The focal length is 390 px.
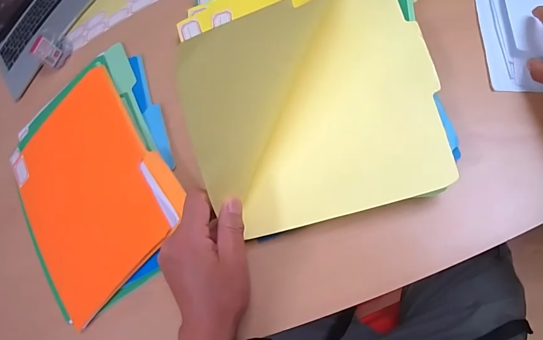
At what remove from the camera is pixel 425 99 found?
0.36 m

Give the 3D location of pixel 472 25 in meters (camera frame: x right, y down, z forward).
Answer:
(0.237, -0.184, 0.408)

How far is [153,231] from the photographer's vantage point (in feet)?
1.40

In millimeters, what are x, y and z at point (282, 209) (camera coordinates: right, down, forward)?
(11, 39, 386)

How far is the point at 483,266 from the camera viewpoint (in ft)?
1.71

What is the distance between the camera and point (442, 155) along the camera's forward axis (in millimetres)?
343

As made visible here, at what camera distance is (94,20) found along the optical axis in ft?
1.94

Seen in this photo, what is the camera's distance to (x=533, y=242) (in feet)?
3.19

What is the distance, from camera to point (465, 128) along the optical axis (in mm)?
381

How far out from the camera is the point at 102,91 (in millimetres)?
513

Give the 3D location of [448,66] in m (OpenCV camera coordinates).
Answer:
(0.199, -0.122, 0.404)

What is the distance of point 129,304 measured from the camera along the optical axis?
16.72 inches
